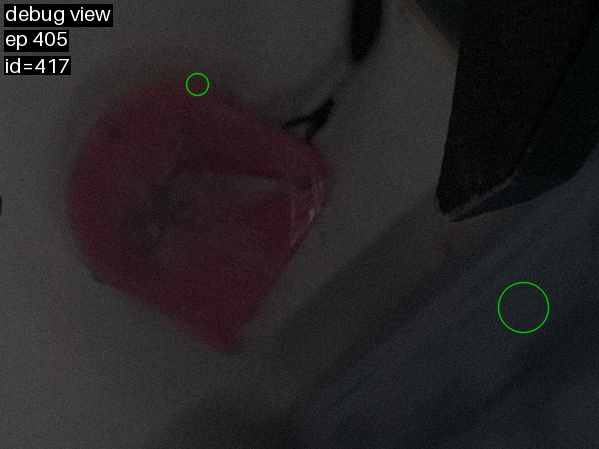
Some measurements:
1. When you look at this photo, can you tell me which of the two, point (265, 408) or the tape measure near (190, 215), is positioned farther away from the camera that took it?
point (265, 408)
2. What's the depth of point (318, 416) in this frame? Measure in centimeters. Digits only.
16.8
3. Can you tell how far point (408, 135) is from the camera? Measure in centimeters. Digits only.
16.1
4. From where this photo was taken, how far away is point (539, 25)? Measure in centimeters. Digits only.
6.6
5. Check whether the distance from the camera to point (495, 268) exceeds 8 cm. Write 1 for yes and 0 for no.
1
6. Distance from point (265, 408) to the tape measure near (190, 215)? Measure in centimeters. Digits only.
6.3
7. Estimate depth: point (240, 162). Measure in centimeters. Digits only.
15.3
